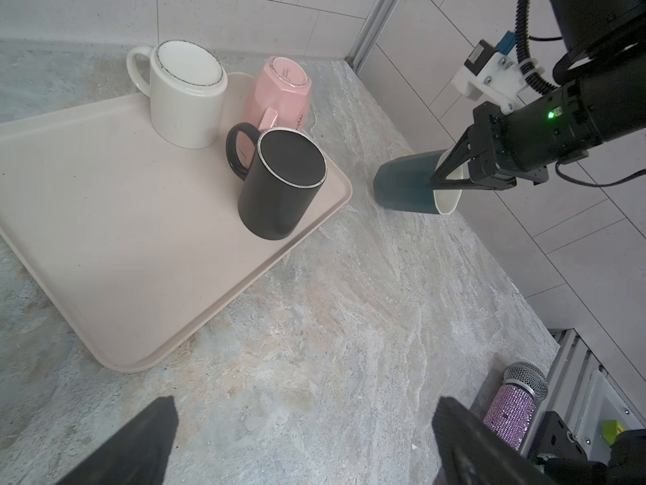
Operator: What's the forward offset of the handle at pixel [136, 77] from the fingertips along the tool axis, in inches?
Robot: 13
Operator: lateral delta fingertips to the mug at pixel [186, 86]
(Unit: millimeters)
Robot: 129 left
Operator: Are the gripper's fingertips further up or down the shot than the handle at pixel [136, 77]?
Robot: down
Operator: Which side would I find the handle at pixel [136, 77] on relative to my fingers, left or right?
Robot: left
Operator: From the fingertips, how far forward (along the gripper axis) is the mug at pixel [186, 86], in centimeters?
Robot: 28
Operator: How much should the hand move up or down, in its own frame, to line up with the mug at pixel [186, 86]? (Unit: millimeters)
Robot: 96 up
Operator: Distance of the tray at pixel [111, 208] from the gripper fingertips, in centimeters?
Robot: 29
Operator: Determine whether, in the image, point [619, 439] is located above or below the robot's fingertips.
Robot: below
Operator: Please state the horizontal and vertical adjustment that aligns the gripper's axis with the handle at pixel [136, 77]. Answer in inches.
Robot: 8 left and 4 up
